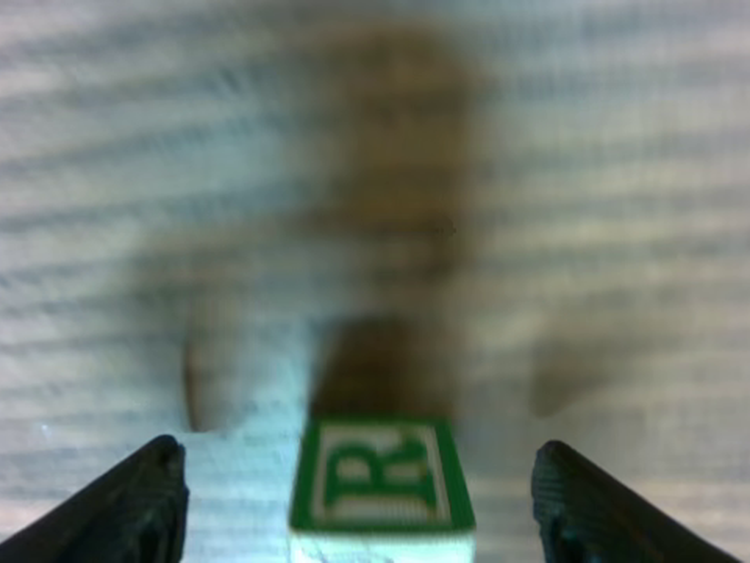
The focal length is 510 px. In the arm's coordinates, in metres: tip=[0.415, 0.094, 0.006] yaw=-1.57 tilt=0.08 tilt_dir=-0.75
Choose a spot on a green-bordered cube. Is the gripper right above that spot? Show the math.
Green-bordered cube: pixel (382, 509)
Going straight down, the gripper lands at: (371, 465)
Offset right in the image ~ 0.001 m
Offset up in the image ~ 0.002 m
Image right, in the arm's axes = (cos(yaw), sin(yaw)) = (cos(-1.57), sin(-1.57)) = (0.001, -1.000)
Image up, in the arm's axes = (-sin(yaw), cos(yaw)) = (1.000, 0.001)
Move = offset right * image right + offset up * image up = 0.001 * (0.001, -1.000) + 0.002 * (1.000, 0.001) = (0.002, -0.001) m
Target = tip + move = (0.415, 0.094) + (0.002, -0.001) = (0.417, 0.093) m
Length of the move = sqrt(0.002**2 + (-0.001)**2) = 0.002 m
Lined up (within 0.02 m)? 0.002 < 0.02, so yes
